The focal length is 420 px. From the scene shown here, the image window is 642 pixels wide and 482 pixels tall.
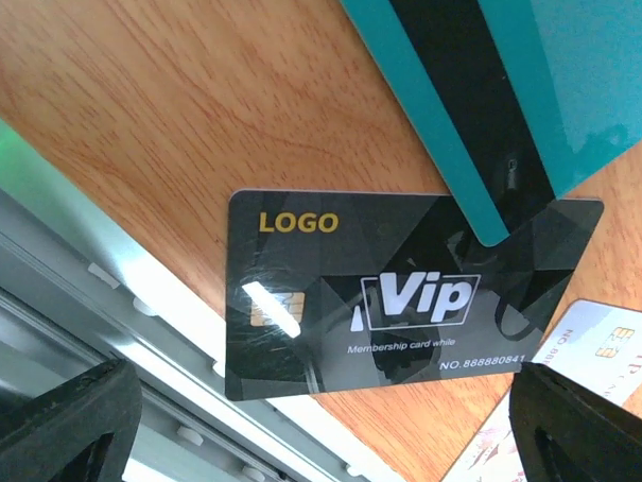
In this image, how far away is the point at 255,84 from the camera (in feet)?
0.22

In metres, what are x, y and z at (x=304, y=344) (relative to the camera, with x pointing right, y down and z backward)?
(-0.004, 0.023, -0.094)

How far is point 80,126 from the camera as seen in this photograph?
0.207 feet

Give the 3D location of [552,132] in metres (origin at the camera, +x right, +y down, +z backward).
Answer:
(0.046, -0.021, -0.081)

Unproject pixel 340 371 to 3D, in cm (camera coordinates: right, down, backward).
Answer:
(0.5, 3.2, -10.1)

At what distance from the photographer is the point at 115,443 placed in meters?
0.09

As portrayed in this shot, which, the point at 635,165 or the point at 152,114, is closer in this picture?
the point at 152,114

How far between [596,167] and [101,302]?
11.8 centimetres

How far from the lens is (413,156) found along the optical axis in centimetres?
7.8

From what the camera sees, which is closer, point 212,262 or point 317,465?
point 212,262

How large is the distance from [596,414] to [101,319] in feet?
0.35

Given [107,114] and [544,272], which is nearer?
[107,114]

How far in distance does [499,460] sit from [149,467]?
4.41 inches

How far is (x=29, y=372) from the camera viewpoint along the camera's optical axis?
86mm

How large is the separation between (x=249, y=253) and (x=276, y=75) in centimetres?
3.3

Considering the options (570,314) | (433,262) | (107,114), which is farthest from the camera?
(570,314)

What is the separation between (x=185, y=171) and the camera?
2.76 inches

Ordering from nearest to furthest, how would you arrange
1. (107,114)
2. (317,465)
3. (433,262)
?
(107,114)
(433,262)
(317,465)

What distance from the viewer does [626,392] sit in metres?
0.14

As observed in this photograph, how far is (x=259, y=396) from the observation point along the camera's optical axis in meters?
0.10

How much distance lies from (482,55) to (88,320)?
10.3 cm

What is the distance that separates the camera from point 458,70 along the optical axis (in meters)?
0.07
